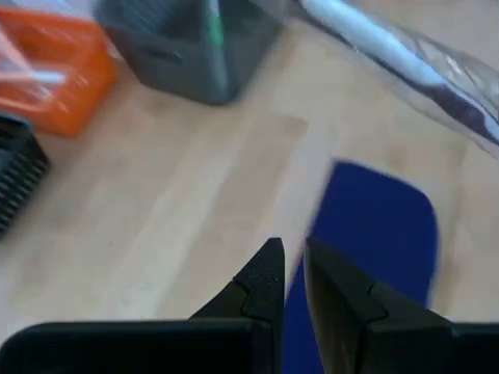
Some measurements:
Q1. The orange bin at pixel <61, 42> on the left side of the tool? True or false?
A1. true

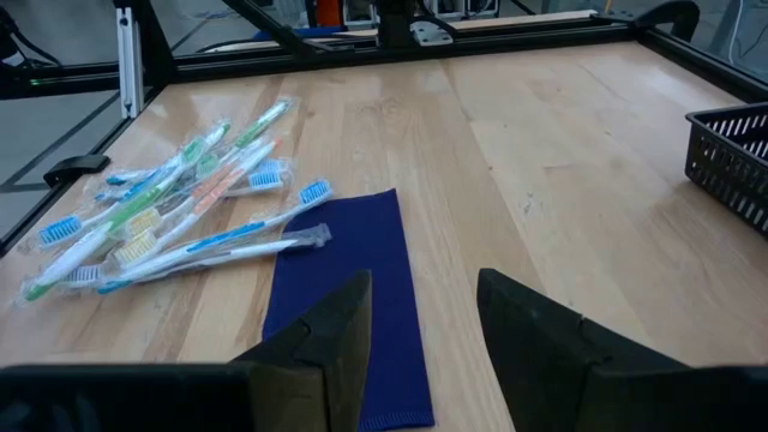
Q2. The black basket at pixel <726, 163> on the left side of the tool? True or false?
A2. false

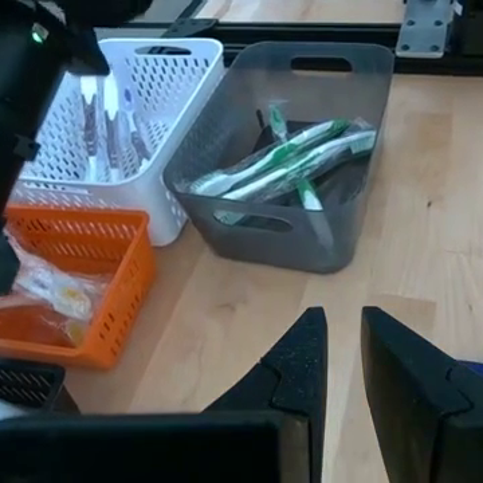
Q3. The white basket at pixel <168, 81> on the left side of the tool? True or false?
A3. true

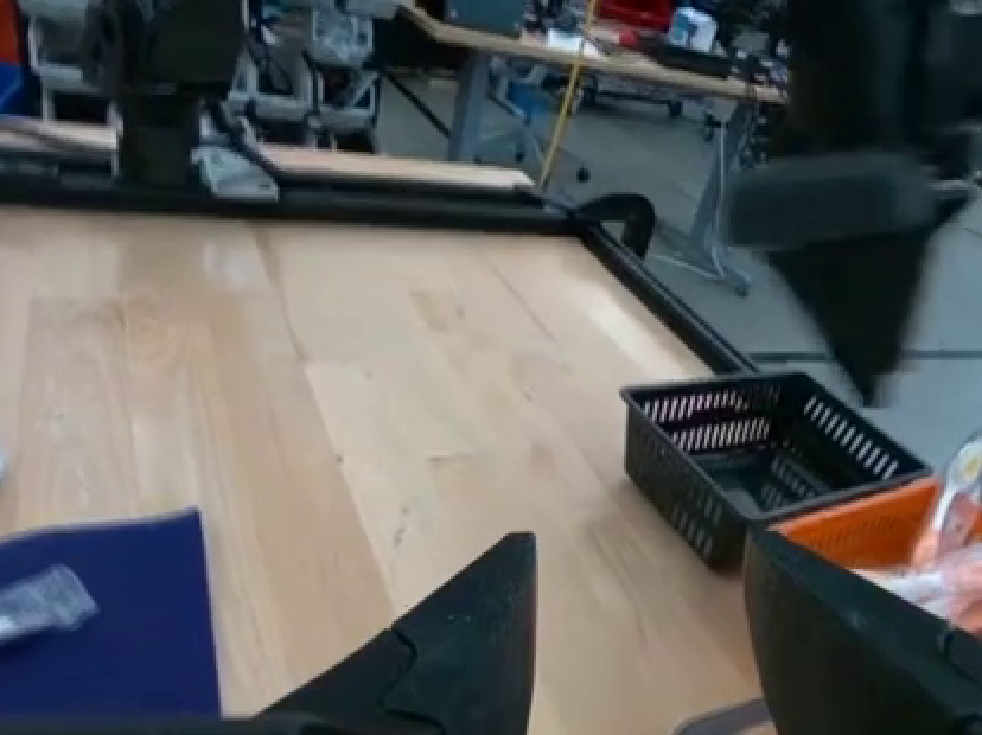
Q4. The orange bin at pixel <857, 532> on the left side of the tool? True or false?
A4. false

